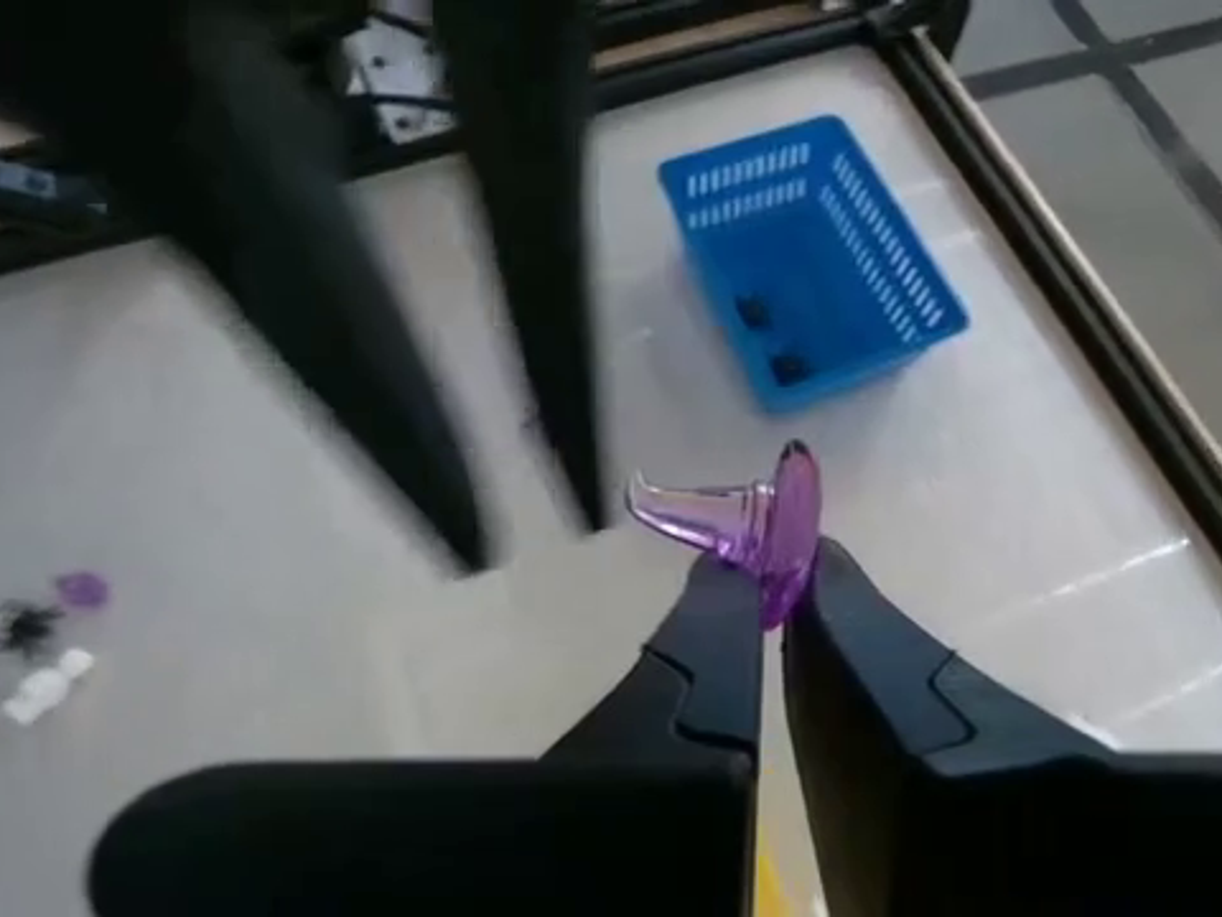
(1) If the gripper fingers can only open to 6 cm, is the blue basket @ (833, 304) too wide to fit between them?
Solution: yes
(2) To place the blue basket @ (833, 304) at the black spider @ (24, 620), which direction across the image would it travel, left or right?
Solution: left
(3) If the robot picked up the black spider @ (24, 620), which way would it have to carry it in the image to reach the blue basket @ (833, 304), down or up?
Solution: up
